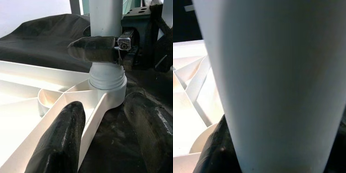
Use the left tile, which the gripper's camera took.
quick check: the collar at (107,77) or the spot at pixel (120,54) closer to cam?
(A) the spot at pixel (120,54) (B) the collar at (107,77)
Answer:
A
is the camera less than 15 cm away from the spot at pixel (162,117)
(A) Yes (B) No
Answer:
A
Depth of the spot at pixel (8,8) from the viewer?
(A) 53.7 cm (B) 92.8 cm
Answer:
A
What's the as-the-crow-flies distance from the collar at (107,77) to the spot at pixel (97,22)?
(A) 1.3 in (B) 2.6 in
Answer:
B
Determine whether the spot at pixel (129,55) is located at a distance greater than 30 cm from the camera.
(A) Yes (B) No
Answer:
B
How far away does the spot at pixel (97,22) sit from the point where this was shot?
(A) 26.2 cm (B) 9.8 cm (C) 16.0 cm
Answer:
C
